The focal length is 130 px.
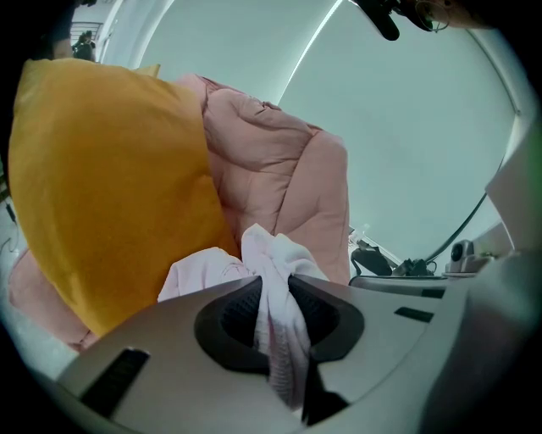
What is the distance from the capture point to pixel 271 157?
1.265 ft

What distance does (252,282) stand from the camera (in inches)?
3.45

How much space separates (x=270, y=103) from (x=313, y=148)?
0.22m

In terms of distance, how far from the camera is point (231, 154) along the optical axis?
36.9 cm

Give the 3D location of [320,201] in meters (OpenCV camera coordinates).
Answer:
(0.134, -0.038, 0.337)

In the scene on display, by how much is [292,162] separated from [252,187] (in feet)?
0.52

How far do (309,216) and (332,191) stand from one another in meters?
0.10

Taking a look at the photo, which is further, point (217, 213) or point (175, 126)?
point (217, 213)

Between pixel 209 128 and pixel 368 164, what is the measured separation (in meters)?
0.74

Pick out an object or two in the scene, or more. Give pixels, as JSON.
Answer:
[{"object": "cloth", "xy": [275, 280]}]

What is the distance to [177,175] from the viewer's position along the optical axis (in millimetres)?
177

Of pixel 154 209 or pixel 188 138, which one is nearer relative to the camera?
pixel 154 209

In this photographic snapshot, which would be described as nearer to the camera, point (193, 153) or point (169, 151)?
point (169, 151)

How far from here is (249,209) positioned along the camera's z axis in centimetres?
40.6

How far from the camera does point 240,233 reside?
1.275 ft

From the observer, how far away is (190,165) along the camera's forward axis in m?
0.21

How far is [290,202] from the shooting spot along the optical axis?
1.267 feet

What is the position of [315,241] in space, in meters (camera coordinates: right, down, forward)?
(0.103, 0.061, 0.289)
